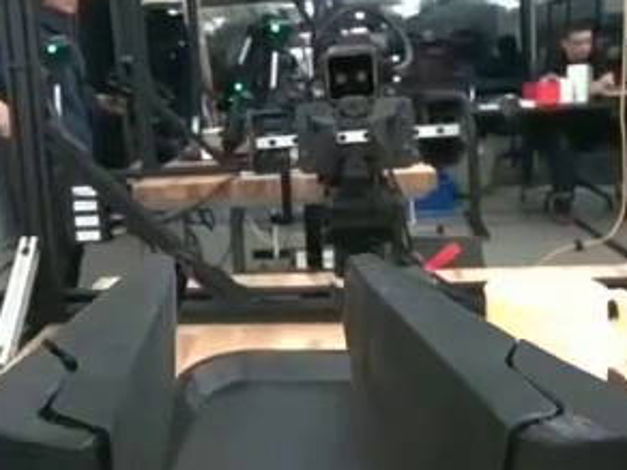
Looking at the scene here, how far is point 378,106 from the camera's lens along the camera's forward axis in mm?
581

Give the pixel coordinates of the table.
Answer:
(267,187)

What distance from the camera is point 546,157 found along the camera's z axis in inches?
172.30

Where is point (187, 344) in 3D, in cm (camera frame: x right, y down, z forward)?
(-13.2, 11.4, 72.8)

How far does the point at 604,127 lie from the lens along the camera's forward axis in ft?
14.182

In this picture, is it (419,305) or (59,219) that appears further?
(59,219)

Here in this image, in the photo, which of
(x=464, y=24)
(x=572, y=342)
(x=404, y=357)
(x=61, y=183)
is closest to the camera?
(x=404, y=357)

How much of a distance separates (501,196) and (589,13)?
3.951 feet

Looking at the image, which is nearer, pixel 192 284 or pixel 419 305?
pixel 419 305

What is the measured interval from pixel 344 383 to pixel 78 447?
23.37 inches

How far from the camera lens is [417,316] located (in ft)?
0.285

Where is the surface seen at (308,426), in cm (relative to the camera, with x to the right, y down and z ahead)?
(-0.7, 14.8, 56.4)

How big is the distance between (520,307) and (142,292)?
1.683 feet

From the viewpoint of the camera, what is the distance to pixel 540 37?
4.365 meters

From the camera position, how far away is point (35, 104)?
0.724 meters

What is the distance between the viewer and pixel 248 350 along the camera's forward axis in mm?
649

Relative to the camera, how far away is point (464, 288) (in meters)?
0.807
